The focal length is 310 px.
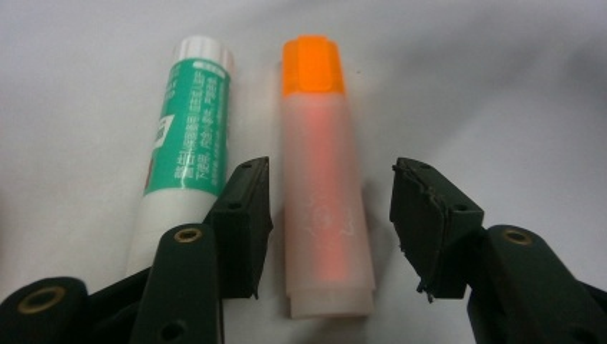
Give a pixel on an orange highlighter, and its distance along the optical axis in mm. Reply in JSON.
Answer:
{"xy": [325, 194], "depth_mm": 100}

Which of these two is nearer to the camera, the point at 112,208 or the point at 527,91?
the point at 112,208

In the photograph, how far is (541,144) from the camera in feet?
0.450

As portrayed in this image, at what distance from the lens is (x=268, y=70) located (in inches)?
6.01

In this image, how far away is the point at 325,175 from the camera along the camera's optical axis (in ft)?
0.339

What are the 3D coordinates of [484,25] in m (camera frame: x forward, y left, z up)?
(0.182, -0.107, 0.087)

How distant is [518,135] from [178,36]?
17.4cm

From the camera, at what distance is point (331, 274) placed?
0.089 m

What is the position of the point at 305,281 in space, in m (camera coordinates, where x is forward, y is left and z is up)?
(0.088, -0.001, -0.031)

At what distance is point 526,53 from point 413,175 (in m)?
0.141

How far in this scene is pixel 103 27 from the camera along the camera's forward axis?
0.164m

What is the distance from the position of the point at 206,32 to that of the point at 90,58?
0.058 metres

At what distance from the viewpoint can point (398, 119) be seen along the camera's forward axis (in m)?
0.140

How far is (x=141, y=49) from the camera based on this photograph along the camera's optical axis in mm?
156

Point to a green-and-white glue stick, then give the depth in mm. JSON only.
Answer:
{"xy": [191, 129], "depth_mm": 100}

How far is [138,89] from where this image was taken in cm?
14.2

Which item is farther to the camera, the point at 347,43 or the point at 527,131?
the point at 347,43

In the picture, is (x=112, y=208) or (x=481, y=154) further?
(x=481, y=154)

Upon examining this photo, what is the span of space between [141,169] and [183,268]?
79 mm
